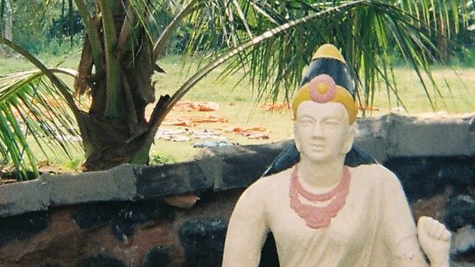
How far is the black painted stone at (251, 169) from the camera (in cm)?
407.4
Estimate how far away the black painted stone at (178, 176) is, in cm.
409.4
